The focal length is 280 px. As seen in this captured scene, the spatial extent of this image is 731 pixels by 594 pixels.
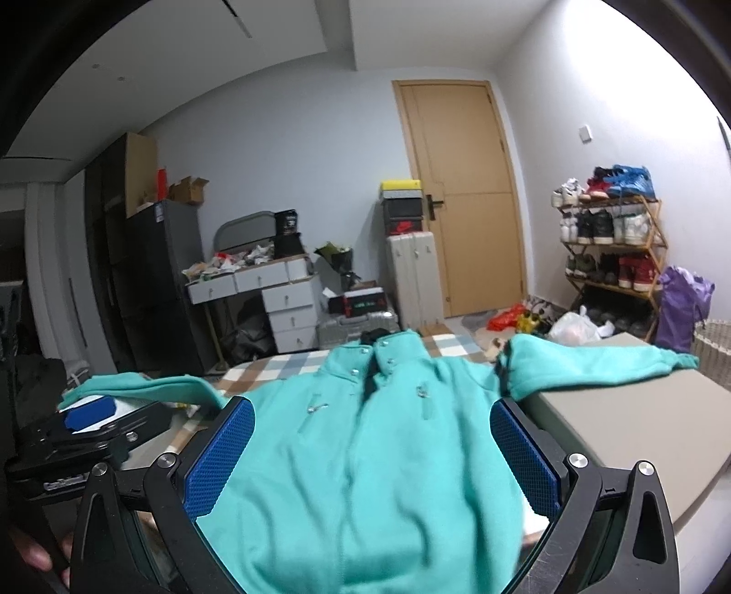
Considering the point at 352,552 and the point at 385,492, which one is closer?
the point at 352,552

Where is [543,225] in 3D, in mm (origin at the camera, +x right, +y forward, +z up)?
(1276, 1780, 682)

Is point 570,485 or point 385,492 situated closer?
point 570,485

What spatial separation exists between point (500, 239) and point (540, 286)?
50.5 cm

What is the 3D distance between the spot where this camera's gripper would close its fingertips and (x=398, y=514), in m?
0.218

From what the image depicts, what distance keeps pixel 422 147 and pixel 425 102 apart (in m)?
0.437

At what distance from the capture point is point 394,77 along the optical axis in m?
1.686

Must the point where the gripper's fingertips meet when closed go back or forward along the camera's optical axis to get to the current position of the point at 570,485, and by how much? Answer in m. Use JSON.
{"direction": "back", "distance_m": 0.068}

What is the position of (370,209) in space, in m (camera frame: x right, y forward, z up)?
(-0.034, 1.988, 0.782)

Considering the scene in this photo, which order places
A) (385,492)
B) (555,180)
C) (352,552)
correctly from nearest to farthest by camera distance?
(352,552) < (385,492) < (555,180)

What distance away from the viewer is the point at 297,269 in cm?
172.3

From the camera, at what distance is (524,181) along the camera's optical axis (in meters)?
1.873

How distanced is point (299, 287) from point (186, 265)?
37.35 inches

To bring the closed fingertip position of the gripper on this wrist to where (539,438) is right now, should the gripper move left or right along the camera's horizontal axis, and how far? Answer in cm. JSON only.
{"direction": "right", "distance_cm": 6.0}

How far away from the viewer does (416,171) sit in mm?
1920

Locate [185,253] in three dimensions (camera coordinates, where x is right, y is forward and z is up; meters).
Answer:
(-1.414, 1.731, 0.460)

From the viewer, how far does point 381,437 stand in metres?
0.398

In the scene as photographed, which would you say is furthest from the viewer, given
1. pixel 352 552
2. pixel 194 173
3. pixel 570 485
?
pixel 194 173

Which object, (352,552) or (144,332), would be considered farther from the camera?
(144,332)

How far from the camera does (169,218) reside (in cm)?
151.2

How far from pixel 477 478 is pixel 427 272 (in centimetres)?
147.1

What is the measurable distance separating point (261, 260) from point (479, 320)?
5.295 feet

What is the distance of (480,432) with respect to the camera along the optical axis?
0.342 metres

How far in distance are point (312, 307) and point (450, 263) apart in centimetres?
109.5

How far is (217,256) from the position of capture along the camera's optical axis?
174.7 cm

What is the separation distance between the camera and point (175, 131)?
5.463 feet

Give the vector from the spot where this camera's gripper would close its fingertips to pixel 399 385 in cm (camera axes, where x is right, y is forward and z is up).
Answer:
(4.6, 39.4, -9.6)
